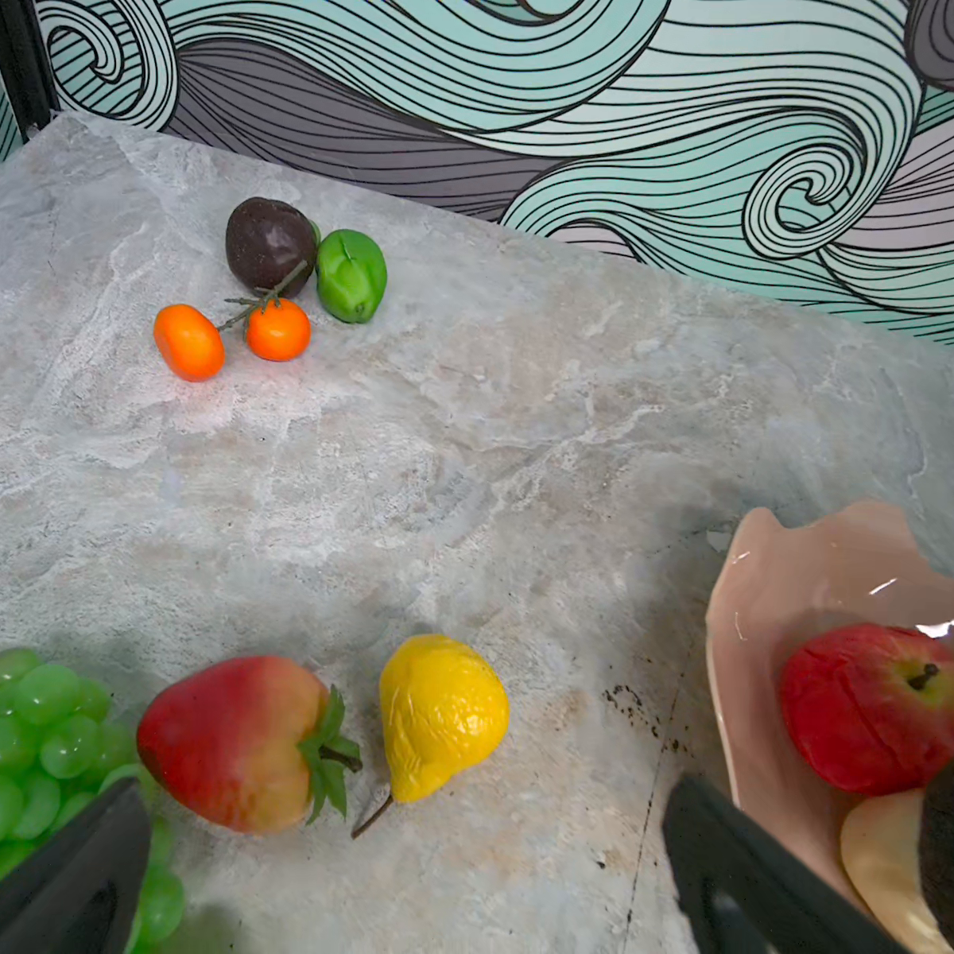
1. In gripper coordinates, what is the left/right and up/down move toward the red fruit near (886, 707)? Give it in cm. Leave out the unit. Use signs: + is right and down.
20.5, 8.9
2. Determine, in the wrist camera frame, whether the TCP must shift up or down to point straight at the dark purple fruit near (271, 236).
up
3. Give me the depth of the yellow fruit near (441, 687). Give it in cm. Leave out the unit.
20.8
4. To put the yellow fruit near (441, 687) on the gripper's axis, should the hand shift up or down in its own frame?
down
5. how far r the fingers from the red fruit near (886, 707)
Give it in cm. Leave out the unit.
24.5
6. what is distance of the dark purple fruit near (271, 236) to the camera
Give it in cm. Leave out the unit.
35.0
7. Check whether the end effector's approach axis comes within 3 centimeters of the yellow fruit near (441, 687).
No
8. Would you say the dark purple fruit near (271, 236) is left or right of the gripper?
left
